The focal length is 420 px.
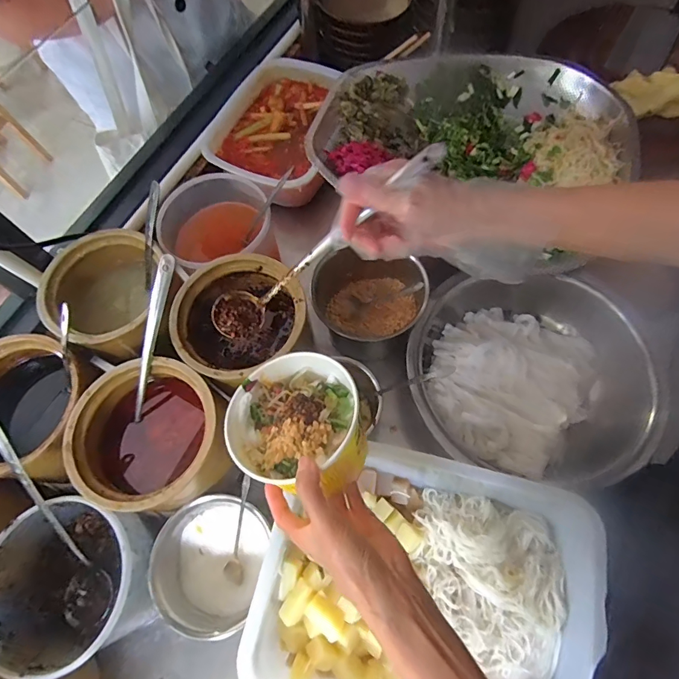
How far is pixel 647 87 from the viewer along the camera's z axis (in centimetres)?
76.5

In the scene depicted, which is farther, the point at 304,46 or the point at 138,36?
the point at 304,46

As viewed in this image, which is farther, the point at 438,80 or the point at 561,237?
the point at 438,80

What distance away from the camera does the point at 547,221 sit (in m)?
0.360

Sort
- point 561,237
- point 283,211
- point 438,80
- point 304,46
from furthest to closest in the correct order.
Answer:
1. point 304,46
2. point 283,211
3. point 438,80
4. point 561,237

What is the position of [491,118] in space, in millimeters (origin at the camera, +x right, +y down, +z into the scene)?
(246, -359, 687)

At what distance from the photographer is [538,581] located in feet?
1.495

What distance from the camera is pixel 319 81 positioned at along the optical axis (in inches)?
31.57

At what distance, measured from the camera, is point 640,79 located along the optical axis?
2.581 ft

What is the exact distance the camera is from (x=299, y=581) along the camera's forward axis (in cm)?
46.8

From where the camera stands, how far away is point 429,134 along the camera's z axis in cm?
66.6

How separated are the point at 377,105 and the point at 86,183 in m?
2.186

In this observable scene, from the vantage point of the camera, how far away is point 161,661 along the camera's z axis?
1.698ft

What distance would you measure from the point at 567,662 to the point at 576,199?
451mm

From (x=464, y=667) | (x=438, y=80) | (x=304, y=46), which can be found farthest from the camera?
(x=304, y=46)

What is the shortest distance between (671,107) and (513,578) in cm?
85.3

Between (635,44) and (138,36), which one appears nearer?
(138,36)

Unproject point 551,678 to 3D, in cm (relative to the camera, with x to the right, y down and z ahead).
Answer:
(22.0, 35.1, 43.8)

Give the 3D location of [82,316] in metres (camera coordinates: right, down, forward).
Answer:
(-0.355, -0.032, 0.585)

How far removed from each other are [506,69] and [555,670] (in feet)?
2.692

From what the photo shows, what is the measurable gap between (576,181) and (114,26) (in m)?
0.764

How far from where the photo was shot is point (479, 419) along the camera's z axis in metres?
0.526

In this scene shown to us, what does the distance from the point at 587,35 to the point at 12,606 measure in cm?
138.2
